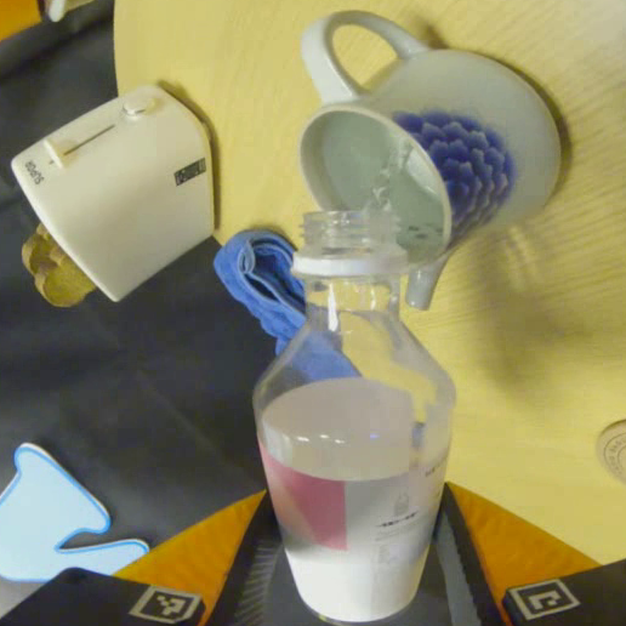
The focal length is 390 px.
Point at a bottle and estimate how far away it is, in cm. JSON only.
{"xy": [353, 392], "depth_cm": 9.4}
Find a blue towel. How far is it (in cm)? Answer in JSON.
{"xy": [261, 283], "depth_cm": 37.5}
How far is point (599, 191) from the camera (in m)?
0.124
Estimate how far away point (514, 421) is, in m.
0.300
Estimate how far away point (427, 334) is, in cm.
31.4
